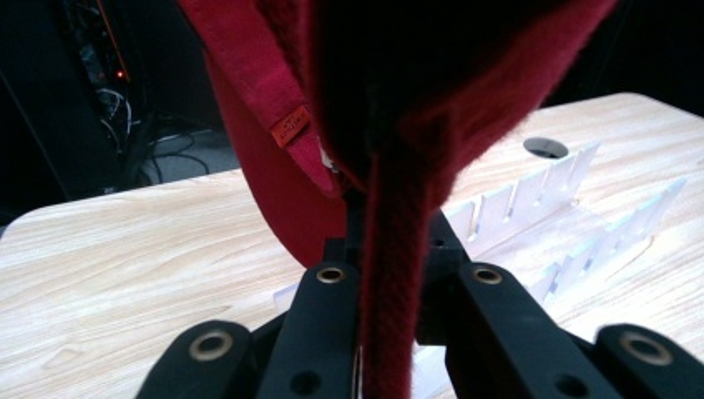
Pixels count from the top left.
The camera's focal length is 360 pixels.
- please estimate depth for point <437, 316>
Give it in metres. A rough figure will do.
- Approximately 0.08 metres
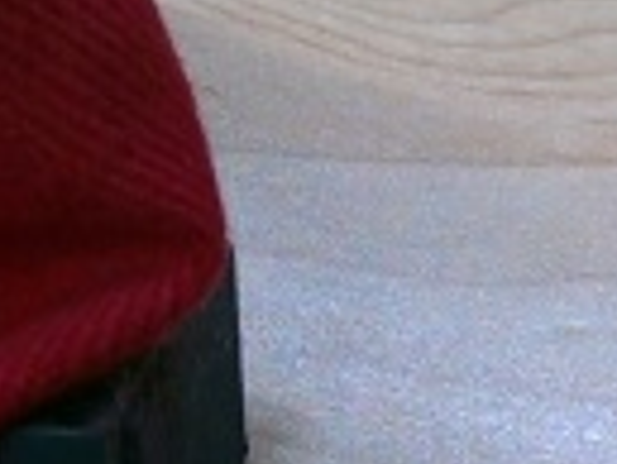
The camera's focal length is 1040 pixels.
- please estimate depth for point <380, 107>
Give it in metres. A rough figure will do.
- Approximately 0.14 metres
